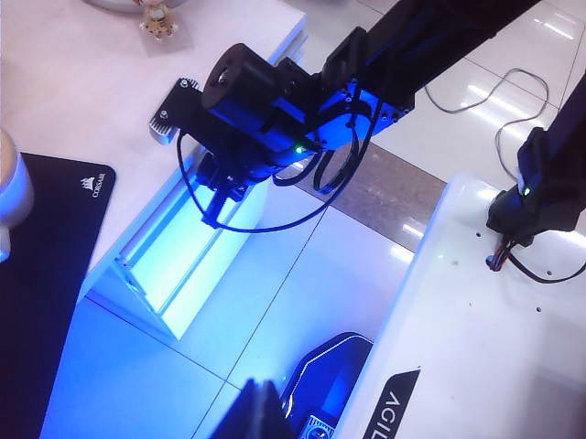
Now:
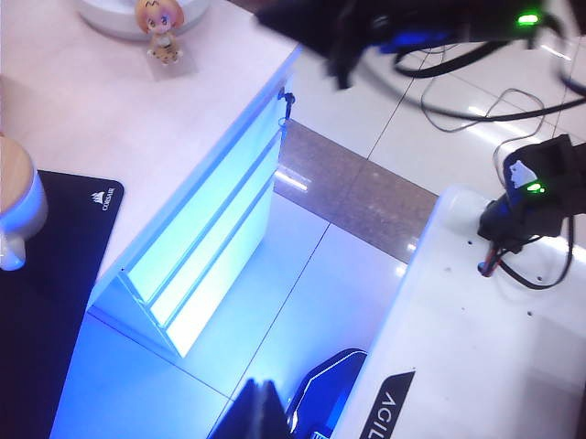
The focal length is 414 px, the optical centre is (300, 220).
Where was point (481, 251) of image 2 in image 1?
[489, 244]
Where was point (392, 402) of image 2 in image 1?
[396, 402]
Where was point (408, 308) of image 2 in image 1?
[414, 304]
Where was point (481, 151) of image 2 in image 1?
[483, 133]
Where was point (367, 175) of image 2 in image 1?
[367, 156]
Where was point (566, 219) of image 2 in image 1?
[582, 212]
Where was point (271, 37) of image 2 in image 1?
[272, 10]
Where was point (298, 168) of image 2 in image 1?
hidden
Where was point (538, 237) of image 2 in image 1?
[550, 230]
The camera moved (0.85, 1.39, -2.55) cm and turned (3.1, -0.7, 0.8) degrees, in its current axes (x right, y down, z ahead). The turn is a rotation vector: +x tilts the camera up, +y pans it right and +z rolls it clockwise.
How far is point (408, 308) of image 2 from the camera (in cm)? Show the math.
Match in image 1: (414, 304)
Lens distortion: small
Without the rotation = (414, 304) rotated by (-3.1, 0.7, -0.8) degrees = (422, 326)
Shift in y = 326 − 308 = 18 px
Pixels from centre = 326 − 220 = 106 px
Depth = (focal length × move down − pixels from centre × move ahead) ÷ shift = (414 × 1.39 − 106 × (-2.55)) ÷ 18 = (575.46 − (-270.3)) ÷ 18 = 845.76 ÷ 18 = 47.0 cm
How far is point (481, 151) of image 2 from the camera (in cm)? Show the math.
Match in image 1: (483, 133)
Lens distortion: small
Without the rotation = (483, 133) rotated by (-3.1, 0.7, -0.8) degrees = (486, 153)
Shift in x = 486 − 481 = 5 px, too small to triangulate
Depth by eye ≈ 157.0 cm
